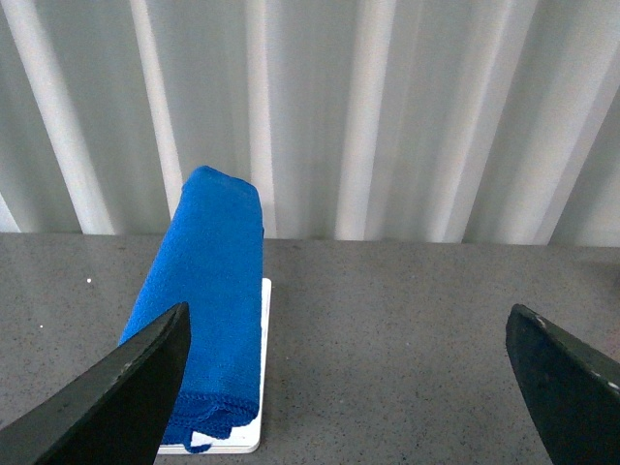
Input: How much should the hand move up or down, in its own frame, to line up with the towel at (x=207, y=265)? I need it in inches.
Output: down 4.6 inches
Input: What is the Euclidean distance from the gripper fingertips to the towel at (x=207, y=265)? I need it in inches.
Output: 9.8 inches
